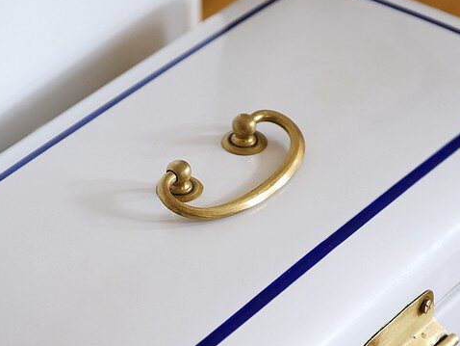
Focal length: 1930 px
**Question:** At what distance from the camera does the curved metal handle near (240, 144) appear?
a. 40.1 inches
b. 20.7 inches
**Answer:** a

